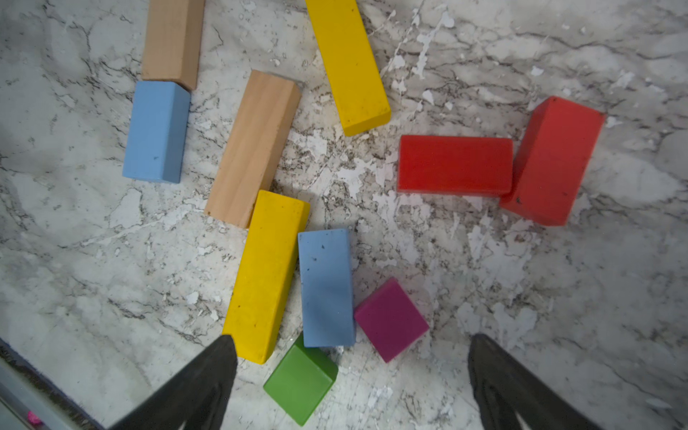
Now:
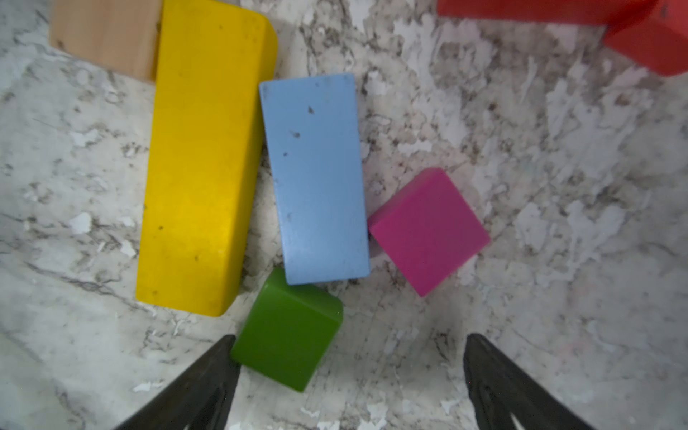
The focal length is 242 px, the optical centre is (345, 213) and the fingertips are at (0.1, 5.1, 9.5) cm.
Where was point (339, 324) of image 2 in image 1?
[334, 379]
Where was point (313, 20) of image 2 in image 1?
[329, 194]
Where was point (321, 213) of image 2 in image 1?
[326, 303]
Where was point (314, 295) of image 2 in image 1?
[318, 356]
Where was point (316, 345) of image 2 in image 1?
[318, 390]
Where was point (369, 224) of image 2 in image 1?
[354, 311]
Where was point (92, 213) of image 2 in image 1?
[199, 292]
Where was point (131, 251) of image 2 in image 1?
[216, 317]
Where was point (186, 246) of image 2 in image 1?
[250, 318]
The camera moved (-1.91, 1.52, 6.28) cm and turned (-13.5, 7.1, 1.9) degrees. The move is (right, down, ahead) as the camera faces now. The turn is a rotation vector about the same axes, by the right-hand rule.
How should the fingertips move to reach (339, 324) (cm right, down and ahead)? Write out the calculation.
Match in image 1: (334, 379)
Lens distortion: small
Corrected for the turn = (334, 379) rotated by (13.5, -7.1, -1.9) degrees = (311, 308)
Shift in x = 311 − 339 = -28 px
Pixels from centre = 311 − 345 = -34 px
Depth = (focal length × move right − pixels from centre × move ahead) ÷ shift = (242 × (-1.91) − (-34) × 6.28) ÷ (-28) = (-462.22 − (-213.52)) ÷ (-28) = -248.7 ÷ (-28) = 8.9 cm
Right of the camera ≈ -0.2 cm
Down from the camera ≈ 3.8 cm
From the fingertips = (right, down, depth) − fingertips = (-0.2, 3.8, 8.9) − (0.1, 5.1, 9.5) = (-0.3, -1.3, -0.6) cm
Would the fingertips close on that exact spot? maybe
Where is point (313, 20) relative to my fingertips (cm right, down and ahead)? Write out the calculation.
Match in image 1: (329, 194)
Lens distortion: small, but non-square pixels can throw off triangulation
Depth ≈ 8.3 cm
Right of the camera ≈ -1.1 cm
Down from the camera ≈ -6.2 cm
From the fingertips = (right, down, depth) − fingertips = (-1.1, -6.2, 8.3) − (0.1, 5.1, 9.5) = (-1.2, -11.3, -1.2) cm
Would the fingertips close on that exact spot? no
